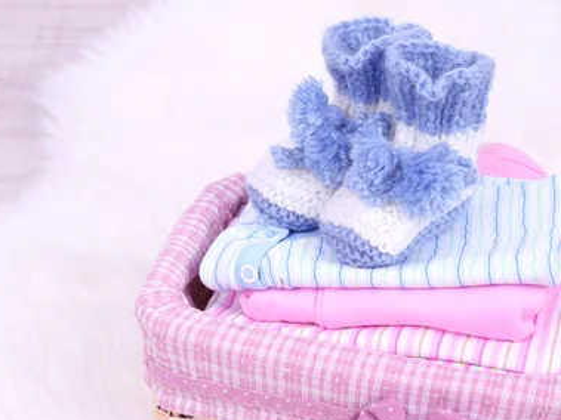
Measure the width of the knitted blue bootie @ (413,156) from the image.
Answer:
7.2 cm
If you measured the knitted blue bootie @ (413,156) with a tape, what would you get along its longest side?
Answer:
13.5 cm
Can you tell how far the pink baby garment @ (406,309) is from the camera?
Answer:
107.1 cm
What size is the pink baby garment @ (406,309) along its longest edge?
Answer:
17.2 cm
